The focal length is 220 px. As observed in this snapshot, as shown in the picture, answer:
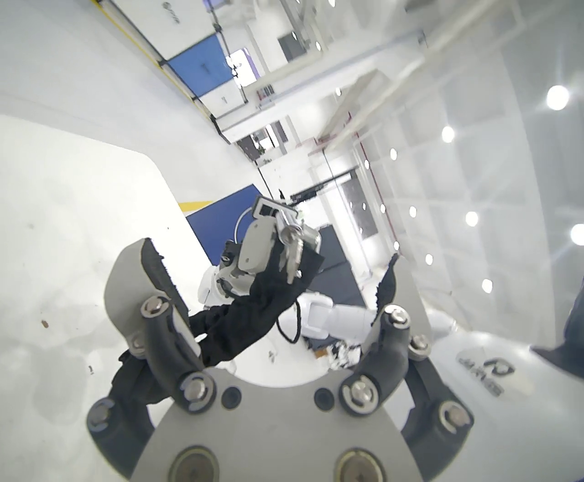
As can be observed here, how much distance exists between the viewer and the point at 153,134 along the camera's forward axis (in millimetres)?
2219

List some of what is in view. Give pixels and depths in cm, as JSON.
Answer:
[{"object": "strap", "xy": [254, 304], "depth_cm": 19.8}, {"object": "key", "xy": [293, 259], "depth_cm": 18.7}, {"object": "silver lock", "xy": [290, 235], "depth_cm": 17.6}]

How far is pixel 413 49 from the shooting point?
396.8 cm

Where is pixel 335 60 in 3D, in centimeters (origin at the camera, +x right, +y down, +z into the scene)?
(114.6, -373.4, 424.8)

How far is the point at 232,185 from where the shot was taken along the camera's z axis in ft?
15.27

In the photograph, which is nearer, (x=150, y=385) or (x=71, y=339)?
(x=150, y=385)

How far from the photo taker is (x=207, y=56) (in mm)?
3578

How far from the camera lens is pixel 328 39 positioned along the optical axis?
179.37 inches

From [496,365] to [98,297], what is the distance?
585 mm

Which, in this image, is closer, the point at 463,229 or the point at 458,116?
the point at 458,116

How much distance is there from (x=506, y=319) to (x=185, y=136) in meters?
6.92

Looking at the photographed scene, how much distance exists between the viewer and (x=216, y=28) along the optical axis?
313.0cm

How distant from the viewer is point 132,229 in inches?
18.48

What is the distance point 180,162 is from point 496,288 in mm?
6174

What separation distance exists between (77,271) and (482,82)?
543.2 centimetres

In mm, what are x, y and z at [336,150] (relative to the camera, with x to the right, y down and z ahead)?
(1825, -3008, 6933)

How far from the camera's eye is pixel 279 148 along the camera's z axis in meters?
6.87

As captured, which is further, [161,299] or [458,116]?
[458,116]
